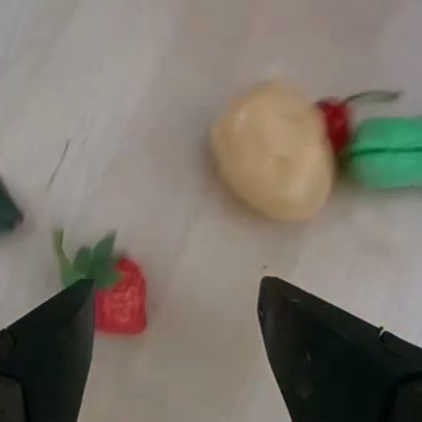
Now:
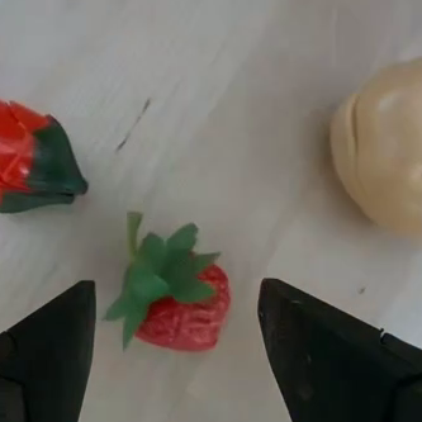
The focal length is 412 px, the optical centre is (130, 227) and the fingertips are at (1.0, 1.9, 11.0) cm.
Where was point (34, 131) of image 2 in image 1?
out of view
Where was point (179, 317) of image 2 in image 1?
[101, 301]
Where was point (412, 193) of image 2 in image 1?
[273, 187]
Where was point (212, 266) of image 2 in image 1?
[124, 259]
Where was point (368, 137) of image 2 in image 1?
[235, 148]
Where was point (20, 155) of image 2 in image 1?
out of view
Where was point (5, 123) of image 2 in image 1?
out of view
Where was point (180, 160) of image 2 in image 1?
[99, 184]
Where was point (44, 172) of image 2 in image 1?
out of view
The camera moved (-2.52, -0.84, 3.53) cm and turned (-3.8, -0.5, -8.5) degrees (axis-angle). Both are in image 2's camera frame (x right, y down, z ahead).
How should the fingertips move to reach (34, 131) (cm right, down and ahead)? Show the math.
Match in image 1: out of view, so can't triangulate
Depth by eye ≈ 11.0 cm
Right of the camera = (x - centre x) · depth / focal length = (34 - 130) · 11.0 / 412 = -2.6 cm
Down from the camera = (y - centre y) · depth / focal length = (131 - 227) · 11.0 / 412 = -2.6 cm
Offset = (right, down, depth) - fingertips = (-2.6, -2.6, 11.0) - (1.0, 1.9, 11.0) = (-3.6, -4.5, 0.0) cm
Between the fingers? no
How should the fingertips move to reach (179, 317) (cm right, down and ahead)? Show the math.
Match in image 1: (101, 301)
Lens distortion: small
With the camera's turn undone = (101, 301) rotated by (3.8, 0.5, 8.5) degrees = (96, 268)
Shift in x = 96 - 179 = -83 px
Pixels from centre = 96 - 130 = -34 px
Depth = (focal length · move right - pixels from centre · move ahead) / shift = (412 · (-2.52) - (-34) · 3.53) / (-83) = (-1038.24 - (-120.02)) / (-83) = -918.22 / (-83) = 11.1 cm
Right of the camera = (x - centre x) · depth / focal length = (179 - 130) · 11.1 / 412 = 1.3 cm
Down from the camera = (y - centre y) · depth / focal length = (317 - 227) · 11.1 / 412 = 2.4 cm
Offset = (right, down, depth) - fingertips = (1.3, 2.4, 11.1) - (1.0, 1.9, 11.0) = (0.3, 0.5, 0.1) cm
Between the fingers? yes
